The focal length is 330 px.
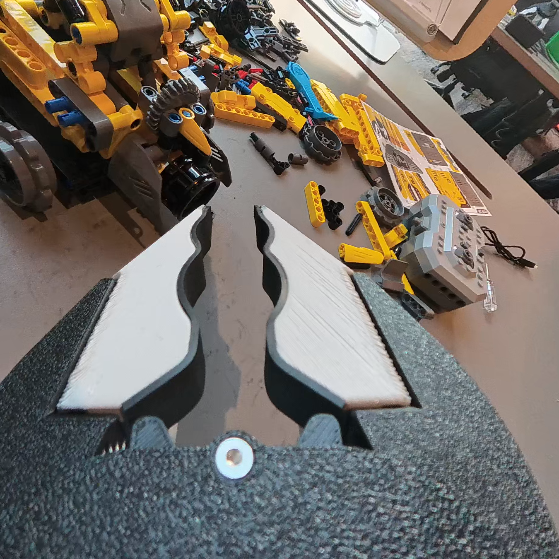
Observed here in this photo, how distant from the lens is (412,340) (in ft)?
0.274

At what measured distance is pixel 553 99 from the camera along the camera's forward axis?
4.967 ft

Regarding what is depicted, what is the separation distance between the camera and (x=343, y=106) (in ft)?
1.095

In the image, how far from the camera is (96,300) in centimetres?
8.2

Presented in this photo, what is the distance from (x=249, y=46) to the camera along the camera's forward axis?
1.008ft

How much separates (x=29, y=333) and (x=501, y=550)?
0.152 meters

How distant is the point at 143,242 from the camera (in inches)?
6.74

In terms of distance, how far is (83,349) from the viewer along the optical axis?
0.230 feet

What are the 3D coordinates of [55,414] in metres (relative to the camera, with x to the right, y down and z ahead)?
(-0.042, 0.024, 0.059)

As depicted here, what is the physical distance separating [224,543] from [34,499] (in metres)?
0.027

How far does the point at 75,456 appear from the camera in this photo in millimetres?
54

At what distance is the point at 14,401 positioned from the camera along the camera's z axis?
0.060 metres

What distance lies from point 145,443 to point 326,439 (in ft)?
0.102

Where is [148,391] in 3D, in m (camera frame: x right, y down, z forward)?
(-0.026, 0.021, 0.065)

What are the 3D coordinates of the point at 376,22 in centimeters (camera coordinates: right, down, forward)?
(16.1, -44.8, 55.6)
